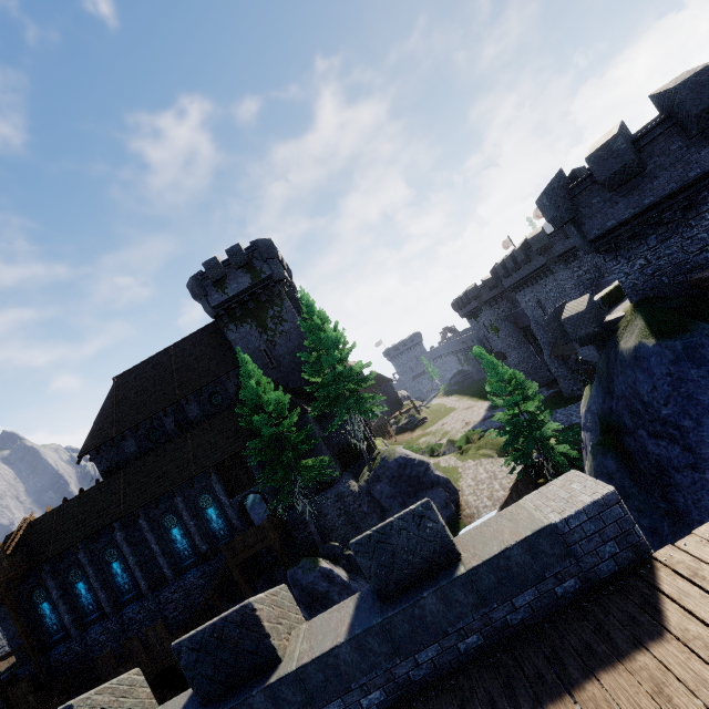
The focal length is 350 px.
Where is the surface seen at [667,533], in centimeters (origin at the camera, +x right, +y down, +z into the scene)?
(1230, 703, 1393)

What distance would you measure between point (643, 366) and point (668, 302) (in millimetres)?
2802

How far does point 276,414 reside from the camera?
23297mm

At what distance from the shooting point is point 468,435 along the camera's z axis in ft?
121

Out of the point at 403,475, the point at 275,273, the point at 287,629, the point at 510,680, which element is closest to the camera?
the point at 510,680

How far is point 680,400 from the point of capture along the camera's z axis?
13.1m

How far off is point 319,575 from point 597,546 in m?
19.4

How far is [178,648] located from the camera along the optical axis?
5152 millimetres

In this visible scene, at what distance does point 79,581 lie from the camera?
85.6 feet

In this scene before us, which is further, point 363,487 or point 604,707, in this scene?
point 363,487

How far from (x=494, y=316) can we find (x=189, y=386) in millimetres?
42201

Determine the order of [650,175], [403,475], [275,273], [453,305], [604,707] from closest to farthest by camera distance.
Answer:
1. [604,707]
2. [650,175]
3. [403,475]
4. [275,273]
5. [453,305]

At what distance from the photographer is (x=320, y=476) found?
24.1 meters

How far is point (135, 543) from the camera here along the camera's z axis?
26.0 m

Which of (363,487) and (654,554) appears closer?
(654,554)

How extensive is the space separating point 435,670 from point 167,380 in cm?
3120

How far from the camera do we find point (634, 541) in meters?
4.80

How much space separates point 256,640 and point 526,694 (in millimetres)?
3560

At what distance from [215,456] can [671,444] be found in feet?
84.9

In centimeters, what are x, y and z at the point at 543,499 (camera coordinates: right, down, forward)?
(293, 224, 550)

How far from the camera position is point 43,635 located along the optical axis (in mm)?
25797

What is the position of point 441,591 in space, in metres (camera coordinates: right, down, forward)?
(1.18, 3.22, 4.82)

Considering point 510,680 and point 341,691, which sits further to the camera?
point 341,691
